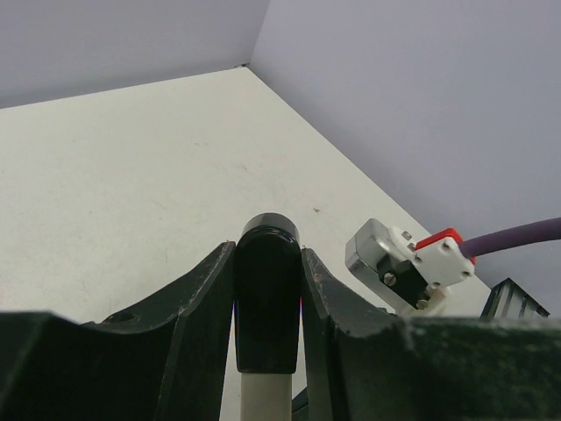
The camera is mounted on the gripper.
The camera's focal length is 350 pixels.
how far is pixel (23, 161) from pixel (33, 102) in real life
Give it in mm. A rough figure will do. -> 132
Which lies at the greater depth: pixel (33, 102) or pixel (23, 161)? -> pixel (33, 102)
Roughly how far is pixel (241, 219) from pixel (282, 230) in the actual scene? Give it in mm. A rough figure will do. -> 388
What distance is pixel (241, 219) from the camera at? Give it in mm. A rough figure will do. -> 518
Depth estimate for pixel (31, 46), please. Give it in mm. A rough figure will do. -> 462
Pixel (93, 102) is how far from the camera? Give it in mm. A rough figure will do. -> 555
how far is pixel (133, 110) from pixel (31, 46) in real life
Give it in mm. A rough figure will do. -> 156
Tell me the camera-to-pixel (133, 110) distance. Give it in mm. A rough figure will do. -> 578
